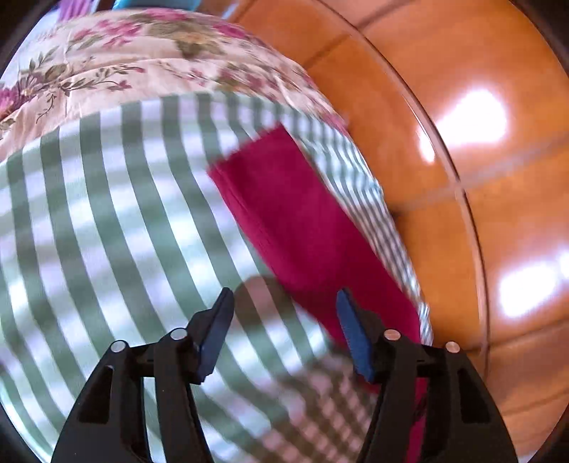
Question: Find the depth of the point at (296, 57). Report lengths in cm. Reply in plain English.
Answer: The z-distance from the camera to the point at (296, 57) is 39.9 cm.

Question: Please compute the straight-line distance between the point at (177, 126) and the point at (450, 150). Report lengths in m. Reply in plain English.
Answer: The estimated distance from the point at (450, 150) to the point at (177, 126) is 0.421 m.

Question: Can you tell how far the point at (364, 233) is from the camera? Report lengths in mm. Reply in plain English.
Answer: The distance between the lens and the point at (364, 233) is 254 mm.

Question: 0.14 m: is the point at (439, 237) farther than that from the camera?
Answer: Yes.

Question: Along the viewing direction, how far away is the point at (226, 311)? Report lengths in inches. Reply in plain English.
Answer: In camera coordinates, the point at (226, 311) has a depth of 4.0 in.

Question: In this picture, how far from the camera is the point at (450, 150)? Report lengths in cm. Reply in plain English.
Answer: The point at (450, 150) appears at a camera distance of 29.2 cm.

